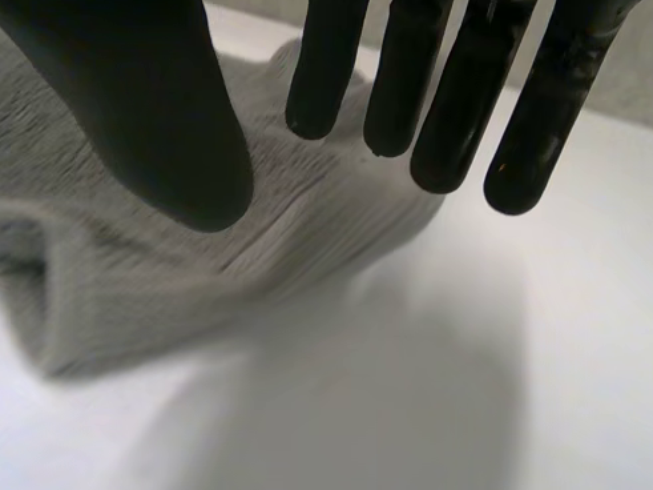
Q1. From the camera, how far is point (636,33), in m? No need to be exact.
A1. 0.55 metres

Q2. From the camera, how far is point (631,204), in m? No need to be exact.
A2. 0.45 metres

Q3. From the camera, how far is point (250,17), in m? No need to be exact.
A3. 0.66 metres

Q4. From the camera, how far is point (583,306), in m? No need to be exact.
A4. 0.35 metres

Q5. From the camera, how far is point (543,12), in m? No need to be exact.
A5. 0.57 metres

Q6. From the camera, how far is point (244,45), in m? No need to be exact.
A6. 0.57 metres

